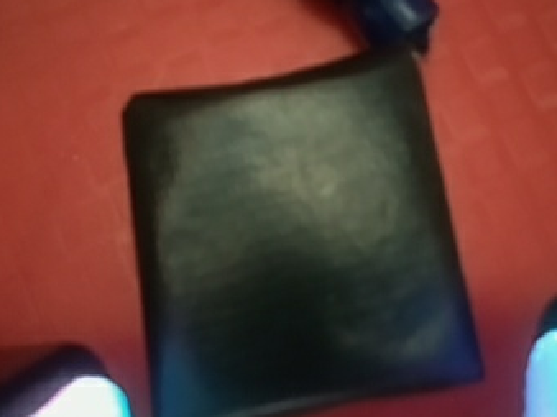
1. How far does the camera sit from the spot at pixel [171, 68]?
The camera sees the spot at pixel [171, 68] at a depth of 108 mm.
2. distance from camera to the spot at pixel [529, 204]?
In camera coordinates, the spot at pixel [529, 204] has a depth of 103 mm.
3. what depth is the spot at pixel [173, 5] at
The image puts the spot at pixel [173, 5] at a depth of 109 mm.
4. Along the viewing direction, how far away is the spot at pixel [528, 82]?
The image puts the spot at pixel [528, 82] at a depth of 105 mm.
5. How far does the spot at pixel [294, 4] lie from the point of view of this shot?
From where the picture was taken, the spot at pixel [294, 4] is about 108 mm away.
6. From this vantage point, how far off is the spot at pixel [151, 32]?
From the viewpoint of this photo, the spot at pixel [151, 32] is 109 mm away.
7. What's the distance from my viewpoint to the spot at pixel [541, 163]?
The image puts the spot at pixel [541, 163] at a depth of 103 mm.
